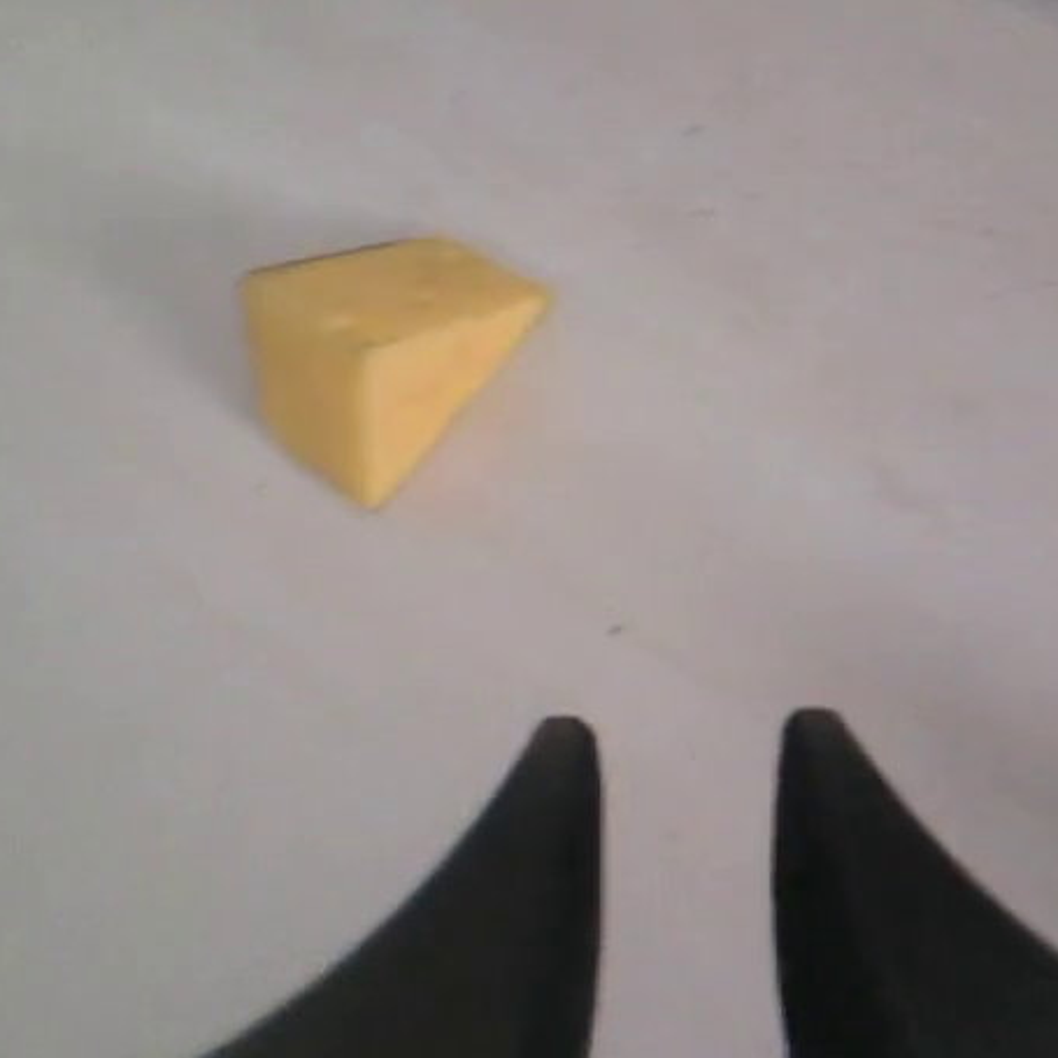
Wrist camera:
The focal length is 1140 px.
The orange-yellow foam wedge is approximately 48 mm in width.
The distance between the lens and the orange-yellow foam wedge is 235 mm.
